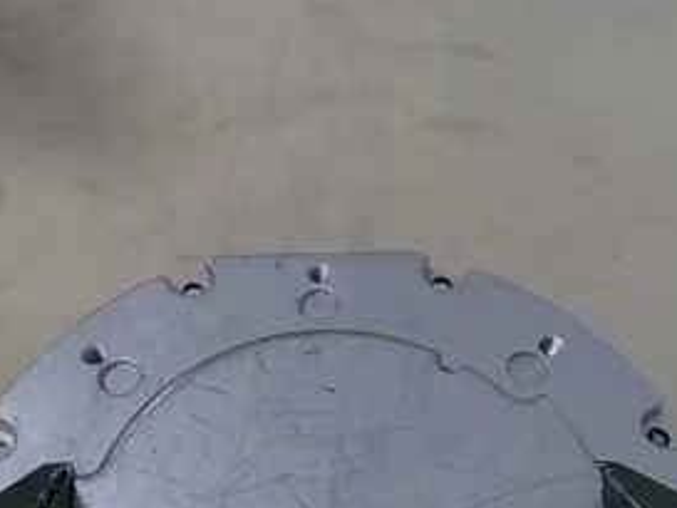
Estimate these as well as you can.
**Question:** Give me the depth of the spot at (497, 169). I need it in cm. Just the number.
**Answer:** 19.4

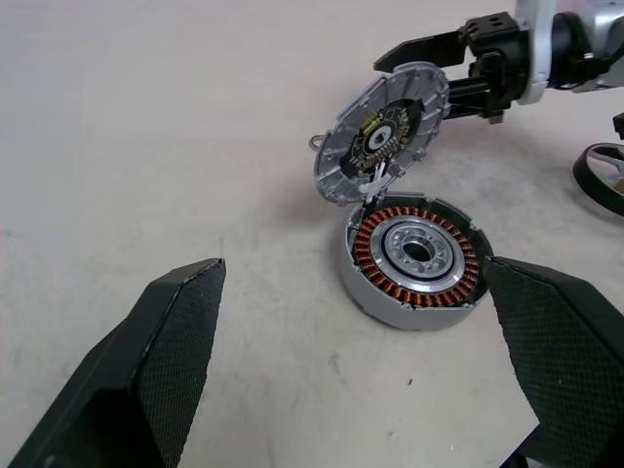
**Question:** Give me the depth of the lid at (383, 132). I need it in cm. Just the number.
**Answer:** 19.8

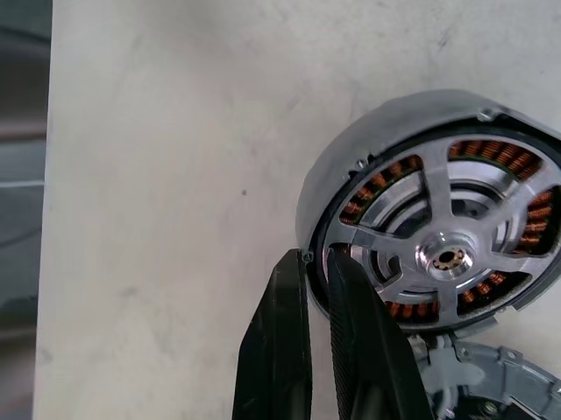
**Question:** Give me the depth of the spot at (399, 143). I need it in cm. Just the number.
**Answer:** 8.5

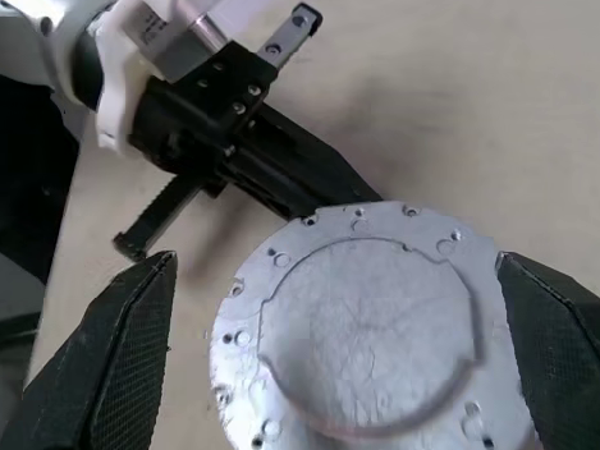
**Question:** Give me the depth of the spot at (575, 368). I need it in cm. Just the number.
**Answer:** 7.7

